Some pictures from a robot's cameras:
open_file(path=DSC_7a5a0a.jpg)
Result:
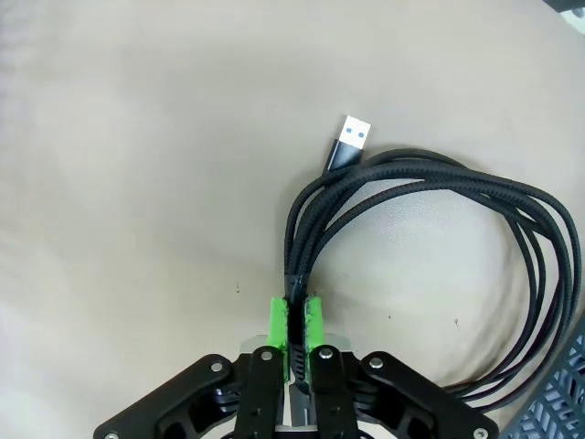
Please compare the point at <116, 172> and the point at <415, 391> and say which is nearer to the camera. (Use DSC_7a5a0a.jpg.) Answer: The point at <415, 391>
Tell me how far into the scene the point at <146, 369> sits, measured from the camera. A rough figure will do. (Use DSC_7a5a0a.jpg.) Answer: 19 cm
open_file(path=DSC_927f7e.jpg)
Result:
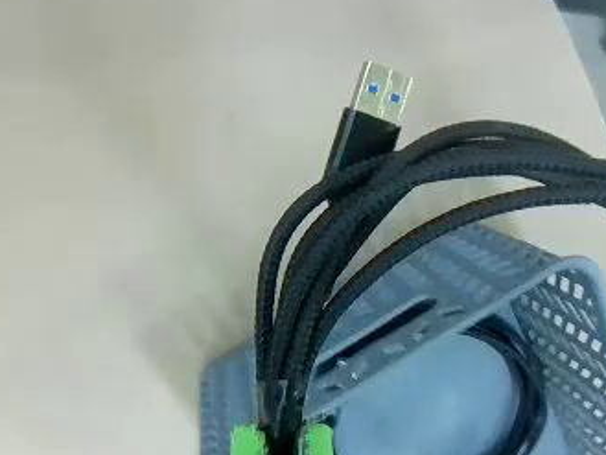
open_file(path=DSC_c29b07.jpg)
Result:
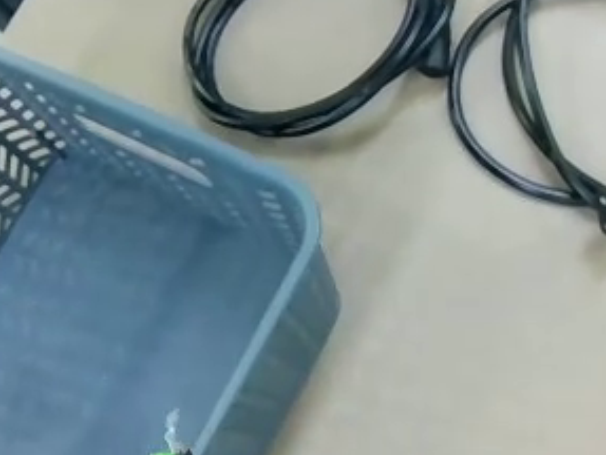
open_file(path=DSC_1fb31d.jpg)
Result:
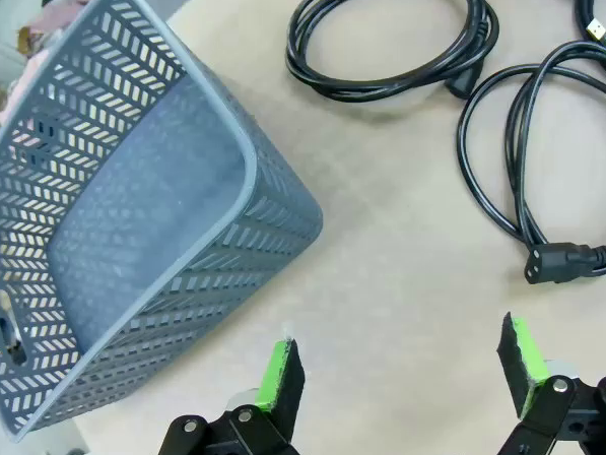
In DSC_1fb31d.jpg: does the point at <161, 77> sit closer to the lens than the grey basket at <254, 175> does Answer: No
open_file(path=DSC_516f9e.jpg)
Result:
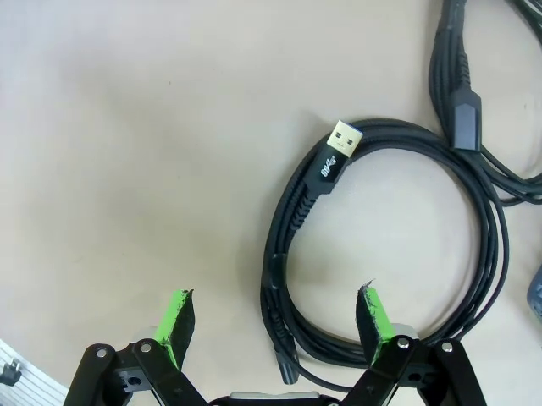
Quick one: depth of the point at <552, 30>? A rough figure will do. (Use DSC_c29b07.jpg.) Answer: 41 cm
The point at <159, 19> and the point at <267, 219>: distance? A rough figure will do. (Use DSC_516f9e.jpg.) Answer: 13 cm
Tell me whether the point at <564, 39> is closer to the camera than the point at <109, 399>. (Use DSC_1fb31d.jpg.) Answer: Yes
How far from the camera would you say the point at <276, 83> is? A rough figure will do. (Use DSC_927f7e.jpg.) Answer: 36 cm
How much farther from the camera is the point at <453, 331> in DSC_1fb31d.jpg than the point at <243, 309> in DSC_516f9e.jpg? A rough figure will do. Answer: 4 cm
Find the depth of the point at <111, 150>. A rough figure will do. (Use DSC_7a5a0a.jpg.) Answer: 15 cm
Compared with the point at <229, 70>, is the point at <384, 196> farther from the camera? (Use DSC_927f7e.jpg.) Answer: No
